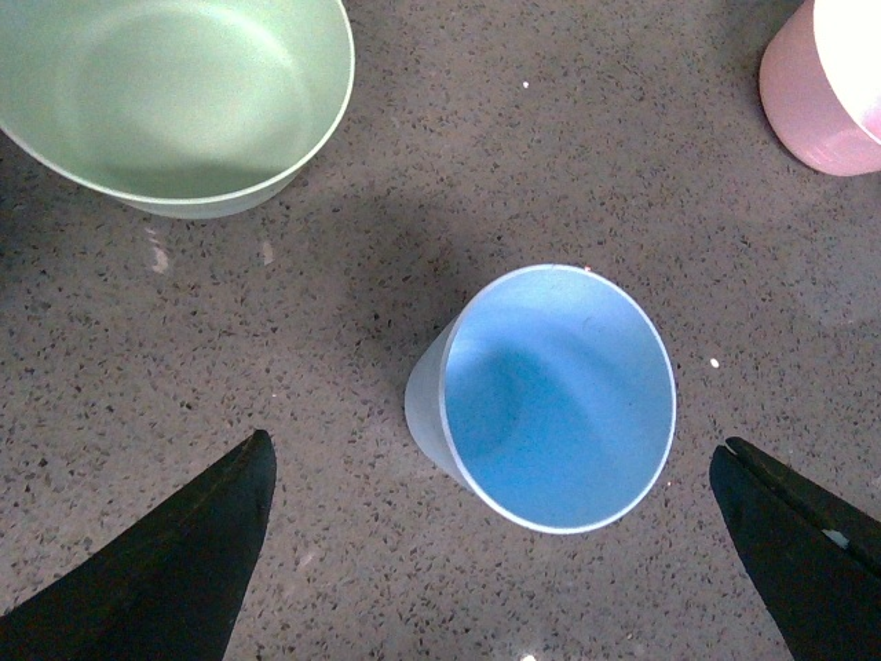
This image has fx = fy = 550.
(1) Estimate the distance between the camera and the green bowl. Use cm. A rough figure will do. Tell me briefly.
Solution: Depth: 21 centimetres.
